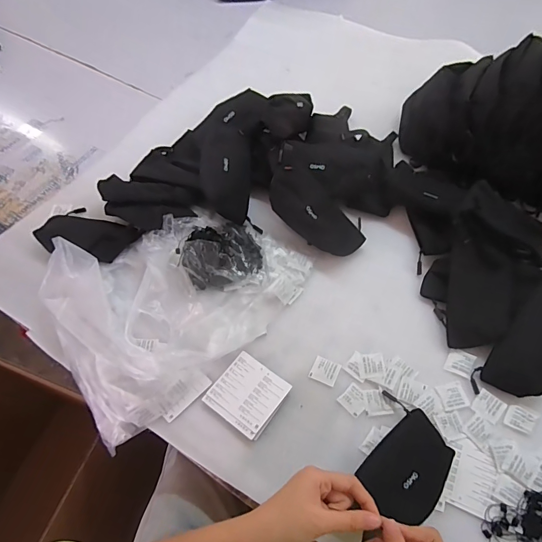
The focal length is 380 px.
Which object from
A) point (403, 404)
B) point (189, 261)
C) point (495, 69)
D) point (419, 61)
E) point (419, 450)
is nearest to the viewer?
point (419, 450)

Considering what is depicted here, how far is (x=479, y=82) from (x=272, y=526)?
0.78m

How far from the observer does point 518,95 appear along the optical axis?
665 mm

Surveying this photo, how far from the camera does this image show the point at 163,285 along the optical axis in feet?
1.99

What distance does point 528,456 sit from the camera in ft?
1.68

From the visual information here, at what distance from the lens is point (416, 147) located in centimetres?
82.9

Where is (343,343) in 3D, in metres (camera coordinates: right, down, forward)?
(0.120, 0.126, 0.630)

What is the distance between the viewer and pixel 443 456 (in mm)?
495

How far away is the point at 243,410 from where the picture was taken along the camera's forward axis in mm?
547

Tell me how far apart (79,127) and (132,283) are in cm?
52.5

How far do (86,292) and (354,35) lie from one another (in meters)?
0.94

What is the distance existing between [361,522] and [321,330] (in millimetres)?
338

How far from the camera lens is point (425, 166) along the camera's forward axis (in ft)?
2.70

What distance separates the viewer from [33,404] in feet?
3.56

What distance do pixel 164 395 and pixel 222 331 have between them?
0.13 meters

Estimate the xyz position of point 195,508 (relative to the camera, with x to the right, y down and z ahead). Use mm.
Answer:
(-116, 368, 536)

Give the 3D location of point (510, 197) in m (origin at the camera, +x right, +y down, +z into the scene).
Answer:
(0.454, -0.130, 0.765)

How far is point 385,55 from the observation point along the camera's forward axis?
1027mm

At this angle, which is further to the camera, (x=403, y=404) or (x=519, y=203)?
(x=519, y=203)

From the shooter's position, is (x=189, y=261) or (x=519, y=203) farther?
(x=519, y=203)

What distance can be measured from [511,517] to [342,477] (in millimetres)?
289

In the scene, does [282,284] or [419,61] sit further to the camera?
[419,61]

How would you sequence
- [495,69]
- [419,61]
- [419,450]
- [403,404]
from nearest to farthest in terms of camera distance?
[419,450] < [403,404] < [495,69] < [419,61]
